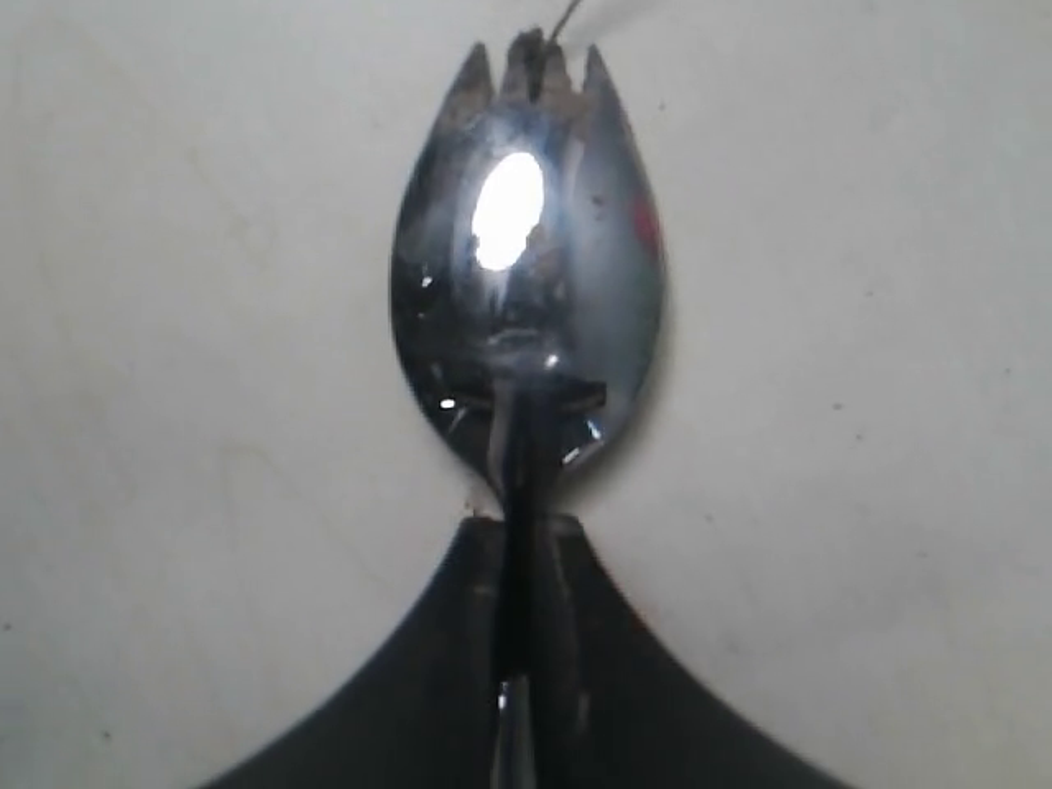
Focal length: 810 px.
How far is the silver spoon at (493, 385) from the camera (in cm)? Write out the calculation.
True size: about 3.3 cm
Edge pixels: (404, 372), (633, 407)
Size in the image = sqrt((633 - 404)^2 + (407 - 372)^2) = 232 px
Distance = focal length * true size / size in the image = 810 * 3.3 / 232 = 11.5 cm
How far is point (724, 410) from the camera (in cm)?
12.4
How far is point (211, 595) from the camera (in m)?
0.13
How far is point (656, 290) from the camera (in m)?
0.12
